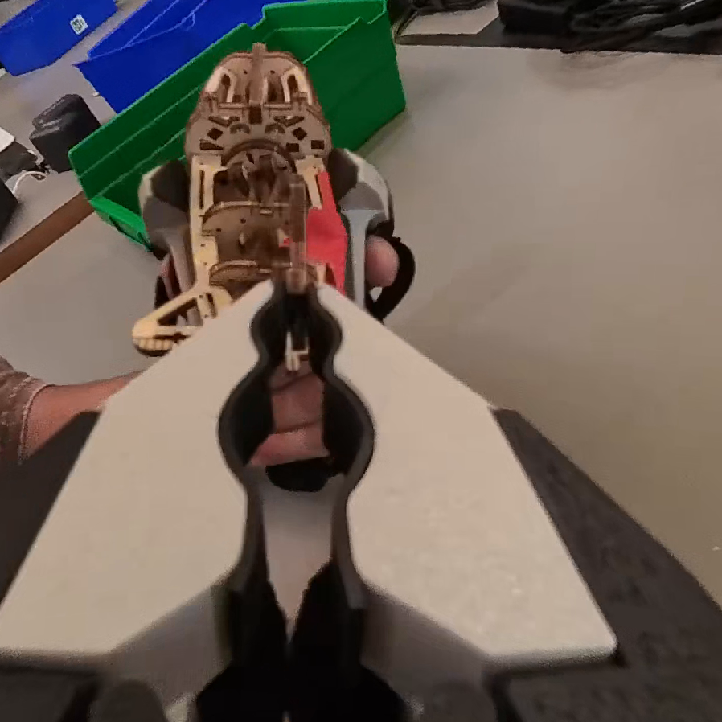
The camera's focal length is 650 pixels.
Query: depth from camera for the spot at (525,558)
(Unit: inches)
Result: 3.0 in.
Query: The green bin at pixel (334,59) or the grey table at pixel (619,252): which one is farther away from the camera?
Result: The green bin.
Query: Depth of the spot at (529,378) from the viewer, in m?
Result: 0.365 m.
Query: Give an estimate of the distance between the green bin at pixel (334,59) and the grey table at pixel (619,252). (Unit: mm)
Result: 304 mm.
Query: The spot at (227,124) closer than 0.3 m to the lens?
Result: Yes.
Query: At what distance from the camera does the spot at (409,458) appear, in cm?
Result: 8.8 cm.
